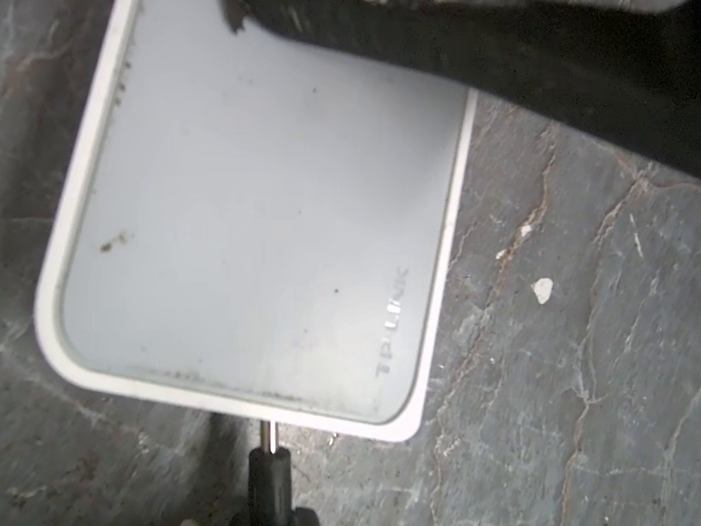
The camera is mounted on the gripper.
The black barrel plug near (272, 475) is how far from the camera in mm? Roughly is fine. 83
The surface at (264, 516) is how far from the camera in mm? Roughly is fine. 81
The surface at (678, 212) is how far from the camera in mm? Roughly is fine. 181
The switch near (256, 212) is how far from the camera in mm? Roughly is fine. 82
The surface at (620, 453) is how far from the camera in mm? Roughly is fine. 159
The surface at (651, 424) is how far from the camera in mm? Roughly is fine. 168
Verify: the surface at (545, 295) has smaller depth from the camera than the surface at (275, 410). no
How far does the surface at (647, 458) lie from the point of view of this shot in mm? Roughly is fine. 166
